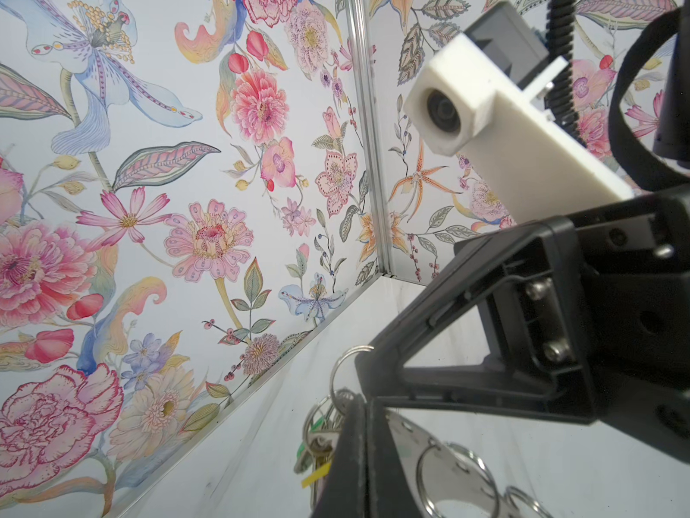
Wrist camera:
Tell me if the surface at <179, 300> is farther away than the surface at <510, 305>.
yes

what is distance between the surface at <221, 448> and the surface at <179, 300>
9.5 in

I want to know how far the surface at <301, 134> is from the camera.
25.6 in

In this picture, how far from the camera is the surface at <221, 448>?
20.1 in

